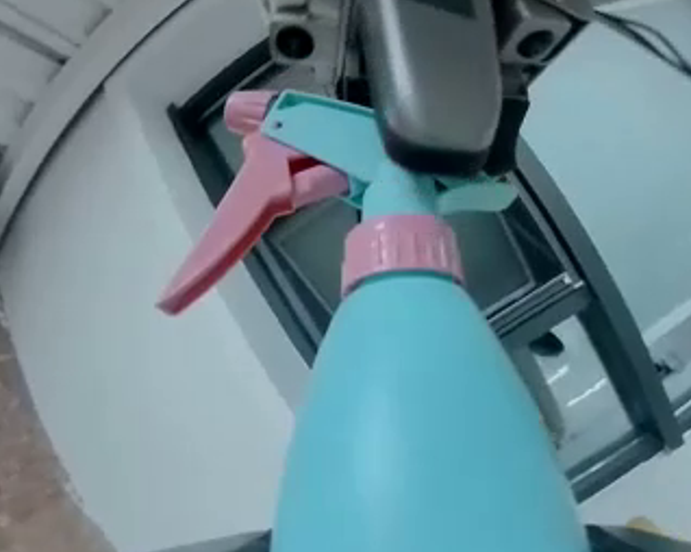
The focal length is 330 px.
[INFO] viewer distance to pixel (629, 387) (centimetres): 81.8
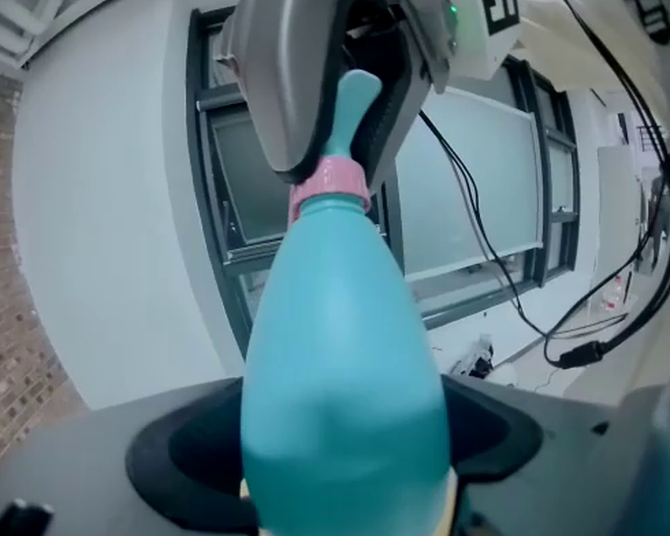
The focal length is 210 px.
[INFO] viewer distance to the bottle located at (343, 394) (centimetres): 5.7
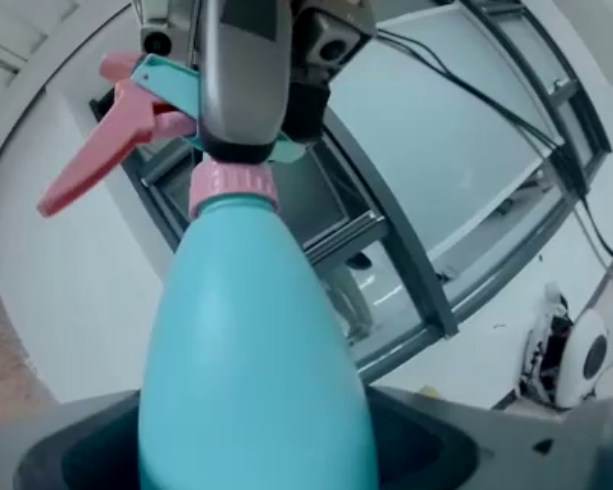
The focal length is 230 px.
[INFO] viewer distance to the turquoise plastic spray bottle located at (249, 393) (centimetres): 5.5
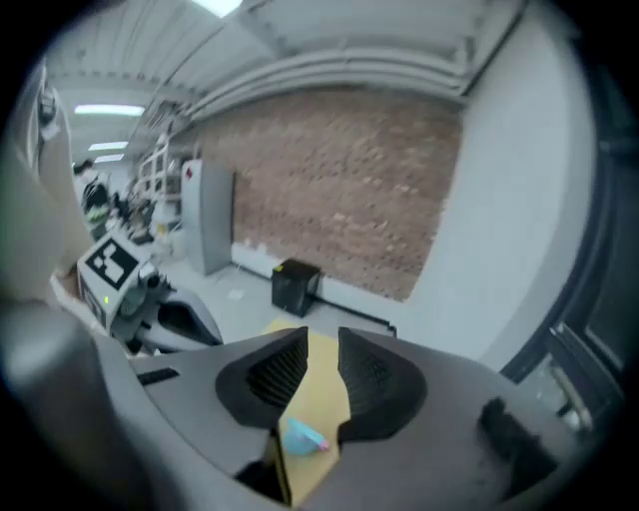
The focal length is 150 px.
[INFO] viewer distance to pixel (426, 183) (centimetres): 117.9
